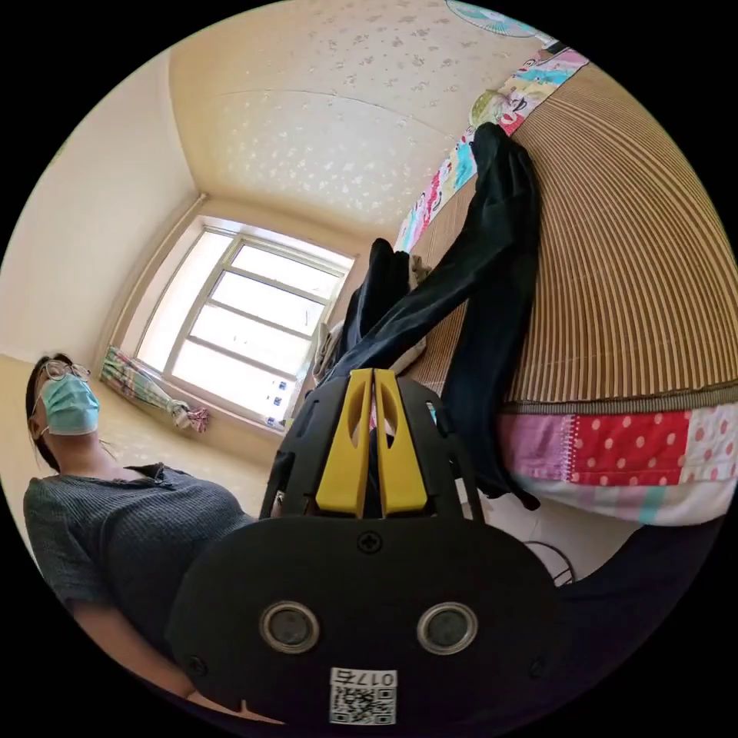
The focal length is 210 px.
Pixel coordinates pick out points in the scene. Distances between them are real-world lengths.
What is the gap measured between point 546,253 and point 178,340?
2.518m

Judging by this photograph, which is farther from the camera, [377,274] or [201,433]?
[201,433]

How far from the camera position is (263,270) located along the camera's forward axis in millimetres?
1822

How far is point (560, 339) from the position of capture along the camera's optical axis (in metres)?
0.167

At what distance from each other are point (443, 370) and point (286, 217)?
2.220 meters

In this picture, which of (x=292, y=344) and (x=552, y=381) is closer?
(x=552, y=381)

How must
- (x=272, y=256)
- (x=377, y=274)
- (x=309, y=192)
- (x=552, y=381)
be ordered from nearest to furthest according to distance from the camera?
(x=552, y=381), (x=377, y=274), (x=309, y=192), (x=272, y=256)

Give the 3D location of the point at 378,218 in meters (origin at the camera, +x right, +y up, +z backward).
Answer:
(0.058, 1.296, -1.502)

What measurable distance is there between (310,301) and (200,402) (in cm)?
132.5

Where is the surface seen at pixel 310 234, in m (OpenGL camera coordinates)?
(-0.564, 1.317, -1.704)

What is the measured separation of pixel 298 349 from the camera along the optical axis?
70.43 inches

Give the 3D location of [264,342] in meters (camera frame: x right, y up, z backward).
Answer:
(-0.938, 0.293, -1.741)

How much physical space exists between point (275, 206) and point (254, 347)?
141.2 cm

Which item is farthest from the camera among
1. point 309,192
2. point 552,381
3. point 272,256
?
point 272,256

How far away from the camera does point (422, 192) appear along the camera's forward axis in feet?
3.737

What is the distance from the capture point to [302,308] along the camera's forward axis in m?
1.849

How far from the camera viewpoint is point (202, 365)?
62.94 inches

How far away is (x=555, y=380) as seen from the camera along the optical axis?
160 millimetres

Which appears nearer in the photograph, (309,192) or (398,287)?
(398,287)

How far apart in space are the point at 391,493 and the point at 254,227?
2440mm

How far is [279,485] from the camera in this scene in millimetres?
63

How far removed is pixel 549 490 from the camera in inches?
6.16

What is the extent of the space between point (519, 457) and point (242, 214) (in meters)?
2.644
